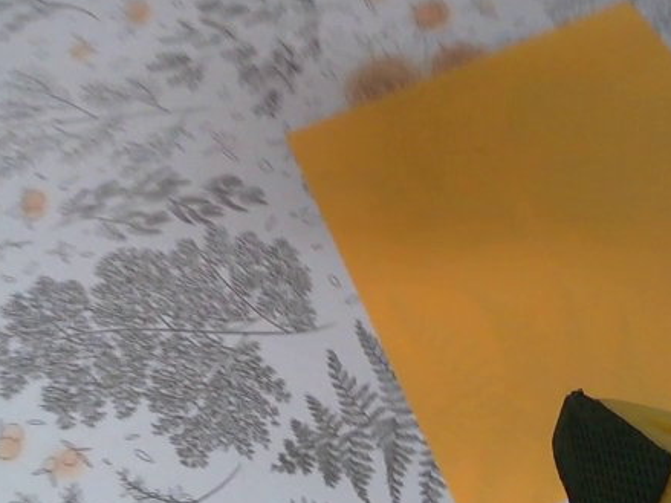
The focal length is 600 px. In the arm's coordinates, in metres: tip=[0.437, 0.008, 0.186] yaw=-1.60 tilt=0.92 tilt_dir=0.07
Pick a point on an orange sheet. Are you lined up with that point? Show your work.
Orange sheet: pixel (537, 211)
Spot straight below the gripper: (324, 480)
Offset right in the picture ≈ 0.105 m
Offset up in the picture ≈ 0.111 m
Picture right, in the arm's axes = (cos(yaw), sin(yaw)) = (cos(-1.60), sin(-1.60)) = (-0.029, -1.000)
Picture up, in the arm's axes = (-sin(yaw), cos(yaw)) = (1.000, -0.029)
Move = offset right * picture right + offset up * picture up = 0.105 * (-0.029, -1.000) + 0.111 * (1.000, -0.029) = (0.108, -0.108) m
Target = tip + move = (0.437, 0.008) + (0.108, -0.108) = (0.545, -0.100) m
Length of the move = sqrt(0.108^2 + (-0.108)^2) = 0.153 m
Lined up (within 0.02 m)? 0.153 >= 0.02, so no
